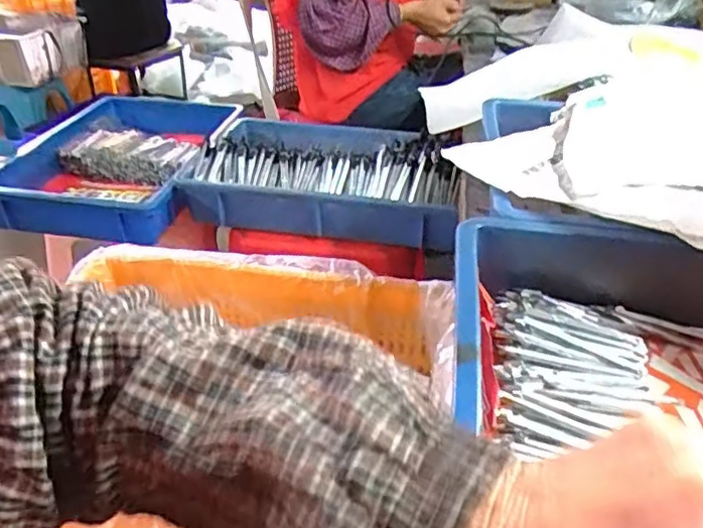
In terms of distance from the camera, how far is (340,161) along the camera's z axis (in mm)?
908

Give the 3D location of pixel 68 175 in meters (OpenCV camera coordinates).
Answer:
(-0.484, -0.151, 1.058)

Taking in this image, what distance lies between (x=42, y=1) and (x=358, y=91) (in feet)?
5.722

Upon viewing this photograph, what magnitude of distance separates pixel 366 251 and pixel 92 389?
26.53 inches

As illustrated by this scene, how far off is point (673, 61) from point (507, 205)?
359 millimetres

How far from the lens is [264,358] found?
24.7cm

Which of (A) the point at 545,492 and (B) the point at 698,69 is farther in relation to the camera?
(B) the point at 698,69

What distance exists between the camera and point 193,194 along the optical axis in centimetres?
89.3

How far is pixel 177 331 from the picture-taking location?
258mm

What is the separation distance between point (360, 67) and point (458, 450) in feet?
3.725

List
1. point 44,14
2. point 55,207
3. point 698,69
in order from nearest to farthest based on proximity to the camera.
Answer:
point 698,69
point 55,207
point 44,14

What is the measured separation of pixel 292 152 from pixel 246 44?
1848 mm

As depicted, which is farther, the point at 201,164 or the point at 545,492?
the point at 201,164

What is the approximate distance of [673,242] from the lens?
434 mm

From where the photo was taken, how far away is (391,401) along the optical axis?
0.215 metres

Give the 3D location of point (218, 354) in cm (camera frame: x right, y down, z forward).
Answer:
(-5.3, 3.6, 24.4)

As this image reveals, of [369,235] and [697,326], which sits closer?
[697,326]

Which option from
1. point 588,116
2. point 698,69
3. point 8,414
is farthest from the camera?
point 698,69

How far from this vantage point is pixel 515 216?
46.0cm

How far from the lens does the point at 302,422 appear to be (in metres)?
0.212

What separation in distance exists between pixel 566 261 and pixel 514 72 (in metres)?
0.386

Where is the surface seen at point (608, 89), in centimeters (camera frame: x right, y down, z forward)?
(26.9, -18.3, 64.7)

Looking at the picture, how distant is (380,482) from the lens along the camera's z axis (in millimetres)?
196
